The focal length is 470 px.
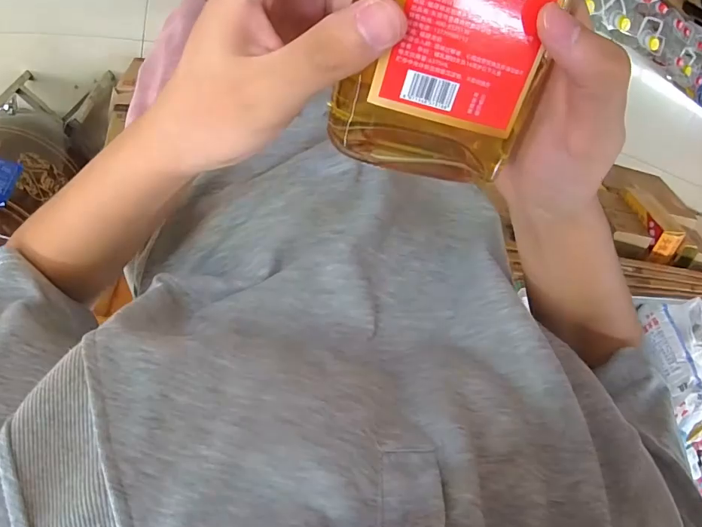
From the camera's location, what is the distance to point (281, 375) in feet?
0.677

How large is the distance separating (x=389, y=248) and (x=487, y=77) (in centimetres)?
16.6

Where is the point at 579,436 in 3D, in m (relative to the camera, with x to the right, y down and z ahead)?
(0.119, 0.088, 0.207)

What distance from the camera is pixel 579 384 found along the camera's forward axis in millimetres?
254

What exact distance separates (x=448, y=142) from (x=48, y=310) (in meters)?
0.249

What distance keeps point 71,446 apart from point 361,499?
0.118 metres

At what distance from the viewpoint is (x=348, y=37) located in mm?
140

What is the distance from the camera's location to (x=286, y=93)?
161 millimetres

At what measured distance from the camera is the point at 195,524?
0.486 feet

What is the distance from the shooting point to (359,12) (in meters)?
0.136

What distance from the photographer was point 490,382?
9.88 inches

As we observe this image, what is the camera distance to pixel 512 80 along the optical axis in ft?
0.523

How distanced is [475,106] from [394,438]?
149mm

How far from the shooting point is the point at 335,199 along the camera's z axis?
1.018 ft

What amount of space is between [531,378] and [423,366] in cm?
6.4

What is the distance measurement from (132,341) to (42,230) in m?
0.125

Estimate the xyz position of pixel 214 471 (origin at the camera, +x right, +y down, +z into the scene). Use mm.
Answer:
(-50, 81, 162)

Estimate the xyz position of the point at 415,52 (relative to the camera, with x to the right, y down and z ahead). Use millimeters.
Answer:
(24, -72, 150)
